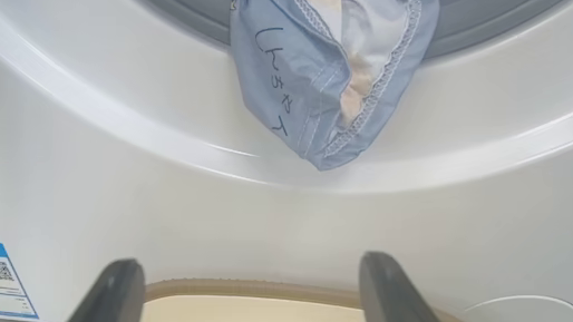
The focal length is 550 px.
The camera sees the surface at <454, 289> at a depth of 16 inches.
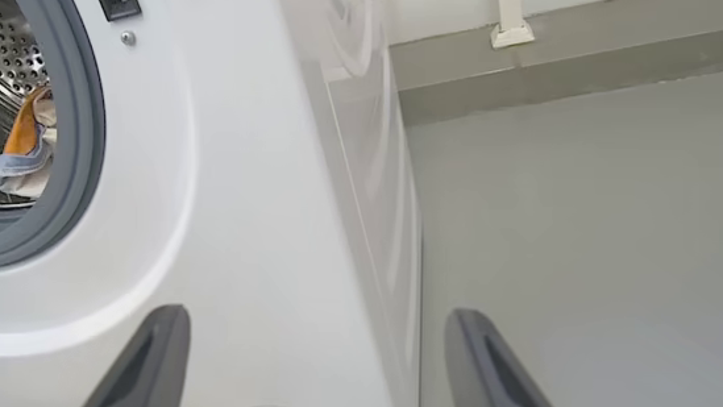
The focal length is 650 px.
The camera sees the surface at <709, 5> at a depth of 43 inches.
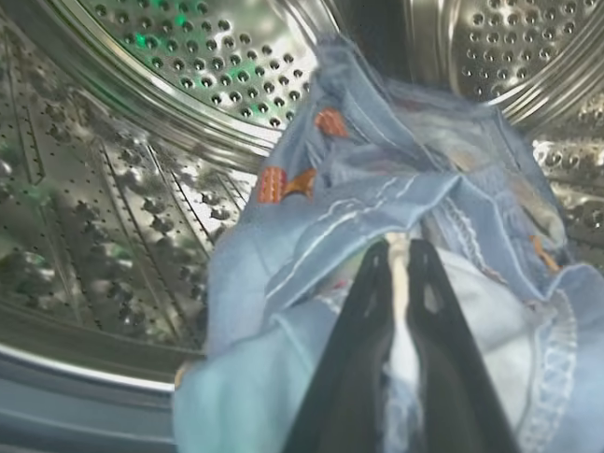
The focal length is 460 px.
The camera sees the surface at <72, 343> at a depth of 8 inches.
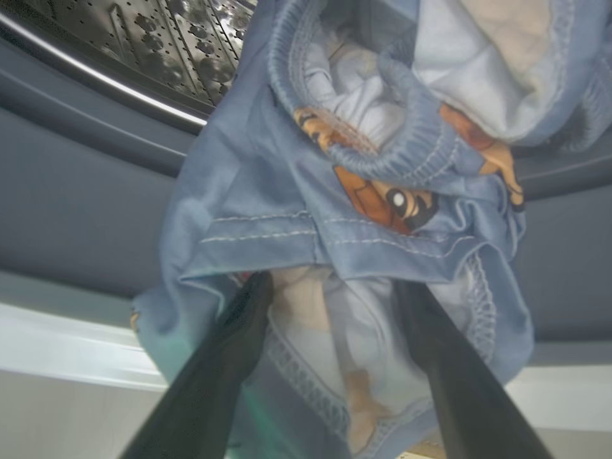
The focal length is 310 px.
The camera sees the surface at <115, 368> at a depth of 6 inches.
